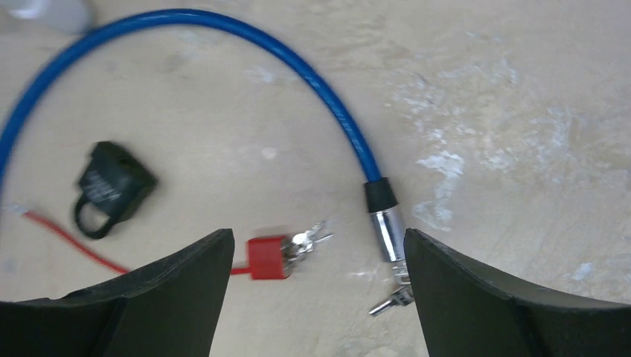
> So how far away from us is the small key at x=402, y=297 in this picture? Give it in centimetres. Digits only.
25.7
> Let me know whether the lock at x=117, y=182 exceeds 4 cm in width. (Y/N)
Y
